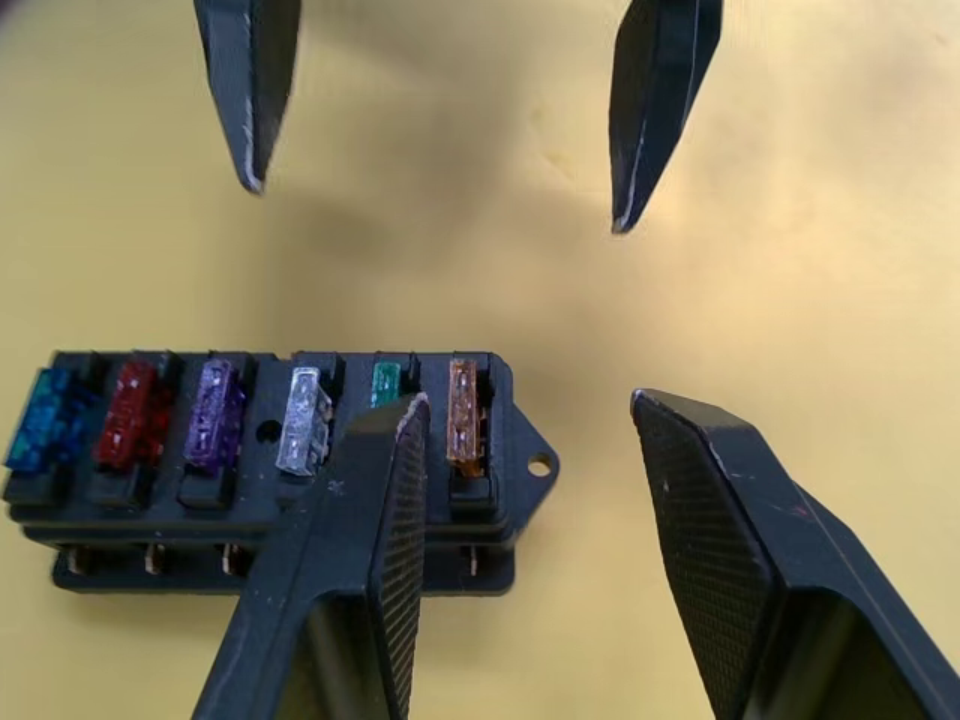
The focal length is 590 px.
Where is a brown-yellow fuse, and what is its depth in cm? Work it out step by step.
Location: (465, 443)
Edges: (465, 360), (465, 474)
Span in pixels = 474 - 360 = 114 px
True span ≈ 2.2 cm
Depth = focal length × true span / span in pixels = 590 × 2.2 / 114 = 11.4 cm
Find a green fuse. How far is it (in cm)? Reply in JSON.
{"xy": [384, 381], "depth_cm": 11.4}
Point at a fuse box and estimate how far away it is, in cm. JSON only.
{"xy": [155, 464], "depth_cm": 11.5}
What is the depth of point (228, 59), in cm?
10.3
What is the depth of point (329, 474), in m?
0.07
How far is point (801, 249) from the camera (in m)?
0.20
